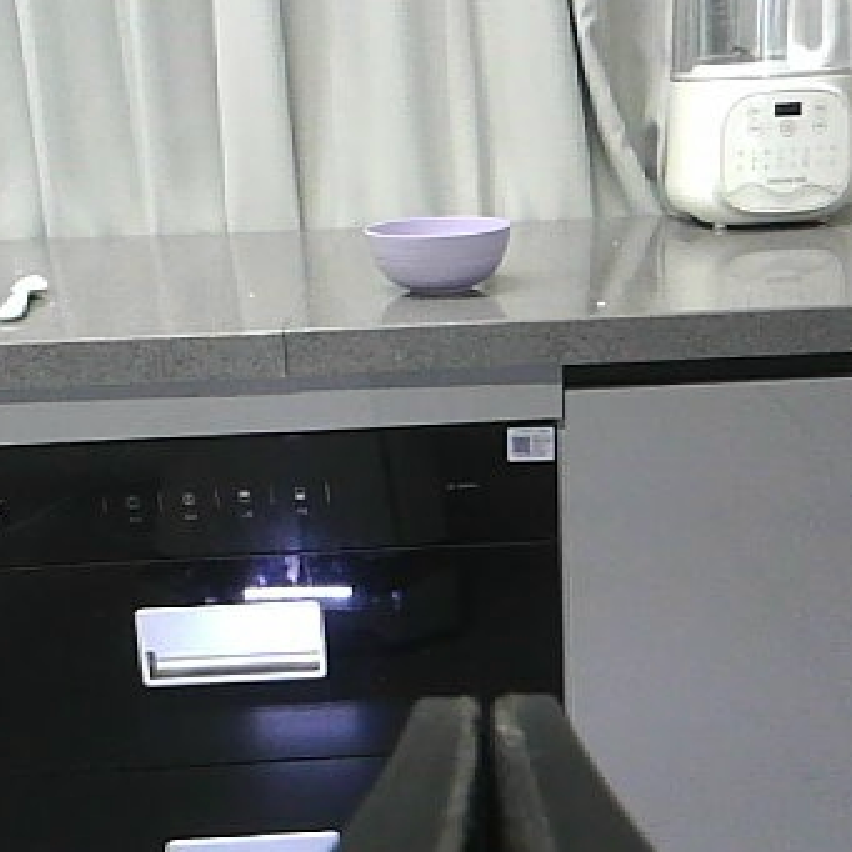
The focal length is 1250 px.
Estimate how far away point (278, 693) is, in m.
1.13
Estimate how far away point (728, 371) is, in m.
1.04
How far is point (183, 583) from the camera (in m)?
1.09
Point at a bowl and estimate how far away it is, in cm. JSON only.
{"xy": [435, 256], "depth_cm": 108.4}
